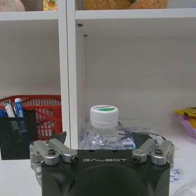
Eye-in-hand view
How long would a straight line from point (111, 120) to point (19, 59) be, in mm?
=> 559 millimeters or so.
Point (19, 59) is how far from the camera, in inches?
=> Depth: 24 inches.
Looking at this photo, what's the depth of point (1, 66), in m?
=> It's 0.61 meters away.
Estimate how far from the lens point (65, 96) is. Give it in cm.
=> Roughly 38 centimeters.
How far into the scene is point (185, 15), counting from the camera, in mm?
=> Roughly 346 millimeters.
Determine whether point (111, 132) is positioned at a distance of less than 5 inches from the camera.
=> Nope.
